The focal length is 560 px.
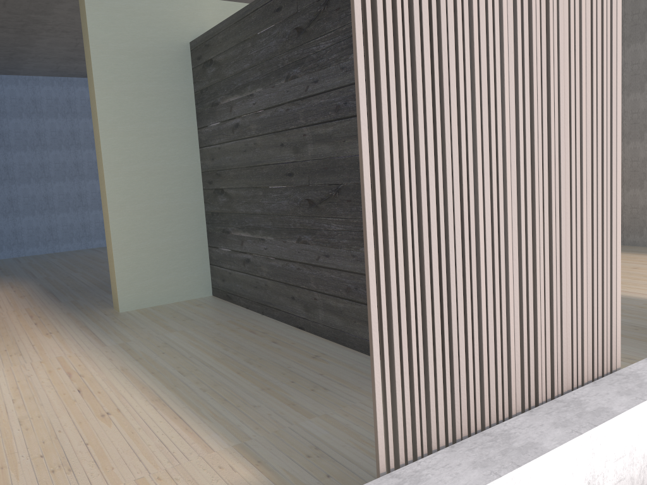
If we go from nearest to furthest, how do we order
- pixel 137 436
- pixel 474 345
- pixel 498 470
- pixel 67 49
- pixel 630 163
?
pixel 498 470 → pixel 474 345 → pixel 137 436 → pixel 630 163 → pixel 67 49

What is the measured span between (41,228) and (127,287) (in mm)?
5269

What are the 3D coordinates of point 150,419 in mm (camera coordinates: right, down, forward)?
(-751, 765, 2426)

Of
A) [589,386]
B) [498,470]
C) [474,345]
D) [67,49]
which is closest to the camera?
[498,470]

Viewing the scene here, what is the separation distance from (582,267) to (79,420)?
2135mm

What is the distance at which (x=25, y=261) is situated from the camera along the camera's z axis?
8.09 meters

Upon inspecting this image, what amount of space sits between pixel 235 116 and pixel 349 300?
175cm

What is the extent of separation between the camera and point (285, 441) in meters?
2.15

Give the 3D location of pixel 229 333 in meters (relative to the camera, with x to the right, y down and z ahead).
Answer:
(-0.62, 0.60, 3.69)

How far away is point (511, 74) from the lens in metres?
1.57

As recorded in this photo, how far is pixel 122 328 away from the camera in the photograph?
400cm

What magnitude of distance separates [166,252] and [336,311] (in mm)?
1974

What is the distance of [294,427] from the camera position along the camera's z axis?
226cm

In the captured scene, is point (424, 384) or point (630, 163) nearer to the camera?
point (424, 384)

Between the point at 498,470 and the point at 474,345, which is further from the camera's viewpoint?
the point at 474,345

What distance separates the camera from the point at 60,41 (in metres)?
6.72

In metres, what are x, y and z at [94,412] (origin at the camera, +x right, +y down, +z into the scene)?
(-1.04, 0.77, 2.54)

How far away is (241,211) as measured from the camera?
4210 millimetres

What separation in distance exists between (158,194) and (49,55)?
13.7 ft

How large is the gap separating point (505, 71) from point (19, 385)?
9.21 ft

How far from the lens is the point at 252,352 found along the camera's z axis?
3261mm

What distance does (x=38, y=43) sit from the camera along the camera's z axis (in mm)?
6778

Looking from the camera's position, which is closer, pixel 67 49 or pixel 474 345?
pixel 474 345
